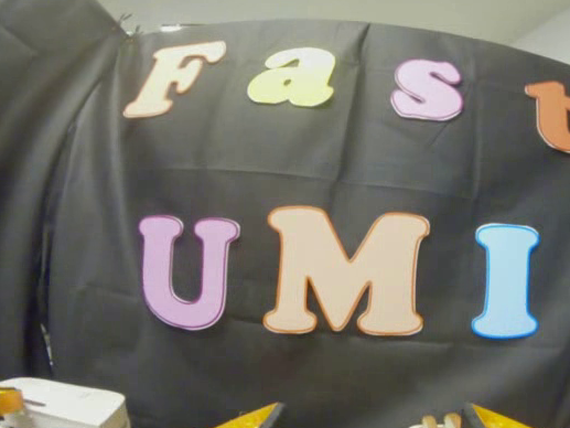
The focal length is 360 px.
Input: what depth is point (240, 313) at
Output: Somewhere near 81.7 cm.
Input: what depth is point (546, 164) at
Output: Somewhere near 76.1 cm.
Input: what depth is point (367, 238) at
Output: Somewhere near 79.9 cm.
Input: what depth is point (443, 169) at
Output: Somewhere near 80.8 cm.
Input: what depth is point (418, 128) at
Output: Somewhere near 85.2 cm.
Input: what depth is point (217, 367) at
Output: Somewhere near 79.9 cm.
